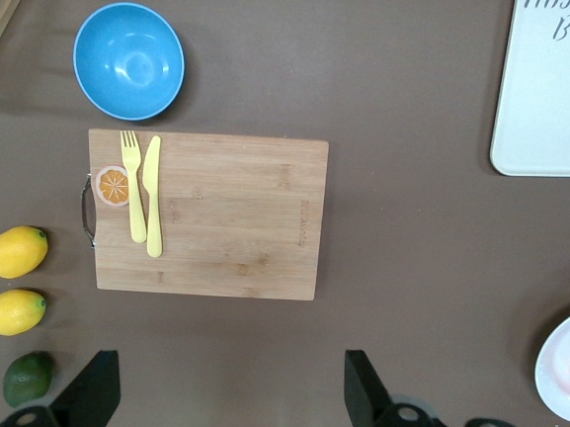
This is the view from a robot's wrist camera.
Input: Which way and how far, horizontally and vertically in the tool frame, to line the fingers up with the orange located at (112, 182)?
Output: left 19.2 cm, then up 7.3 cm
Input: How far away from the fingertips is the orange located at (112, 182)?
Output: ~42.7 cm
